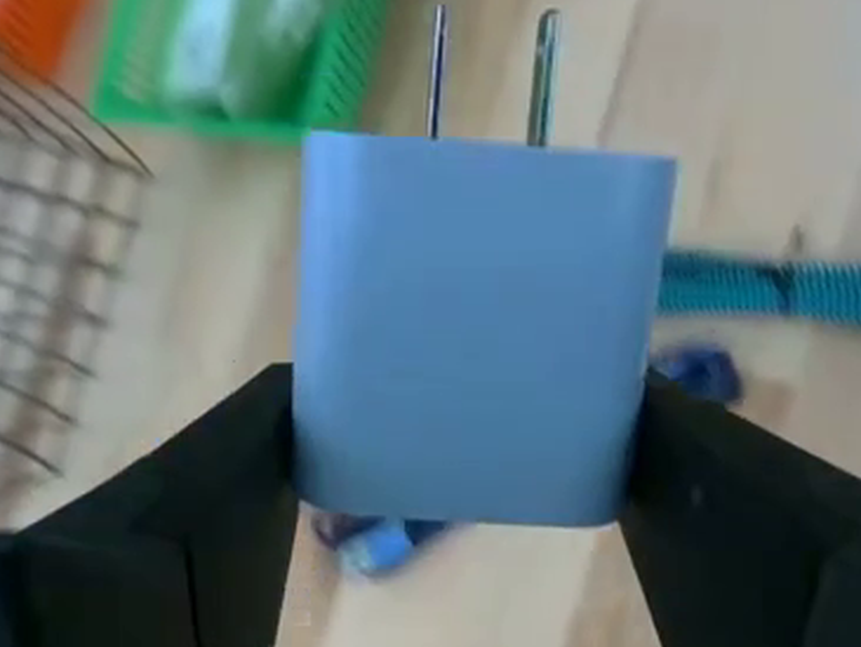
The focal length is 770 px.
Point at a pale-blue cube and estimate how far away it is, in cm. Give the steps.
Location: (481, 316)
Edge pixels: (471, 520), (490, 142)
Size in the image = sqrt((490 - 471)**2 + (520 - 142)**2) = 378 px
Physical size ~ 4.6 cm
Depth = focal length * physical size / size in the image = 770 * 4.6 / 378 = 9.4 cm
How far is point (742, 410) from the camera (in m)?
0.26
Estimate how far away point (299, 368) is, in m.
0.09
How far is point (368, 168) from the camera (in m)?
0.08
